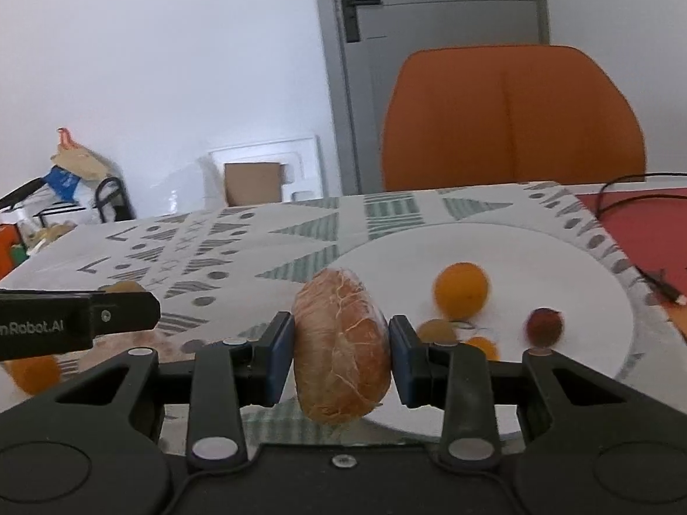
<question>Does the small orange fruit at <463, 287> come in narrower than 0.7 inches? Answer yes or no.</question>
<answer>No</answer>
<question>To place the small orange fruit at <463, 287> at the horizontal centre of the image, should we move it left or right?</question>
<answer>Left</answer>
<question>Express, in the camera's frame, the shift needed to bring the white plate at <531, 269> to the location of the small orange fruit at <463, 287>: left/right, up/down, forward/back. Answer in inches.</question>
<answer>Left: 2.3 inches / down: 0.3 inches / back: 0.8 inches</answer>
